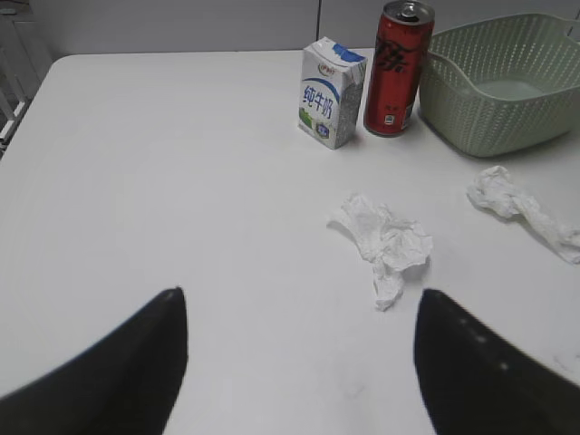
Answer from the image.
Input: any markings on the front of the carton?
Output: Yes, it has large dark blue Chinese characters reading 纯牛奶 on a white background.
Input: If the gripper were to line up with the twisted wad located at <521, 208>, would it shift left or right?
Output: My answer: right.
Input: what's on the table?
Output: A small drink carton, a drink can, a basket and two crumpled white tissues.
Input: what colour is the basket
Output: Greyish green
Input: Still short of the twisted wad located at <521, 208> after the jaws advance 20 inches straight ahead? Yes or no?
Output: No.
